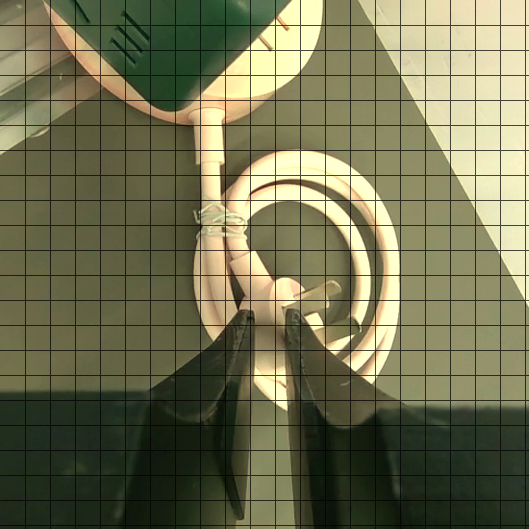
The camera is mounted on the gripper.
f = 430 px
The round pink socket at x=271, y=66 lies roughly 91 mm from the fingertips.
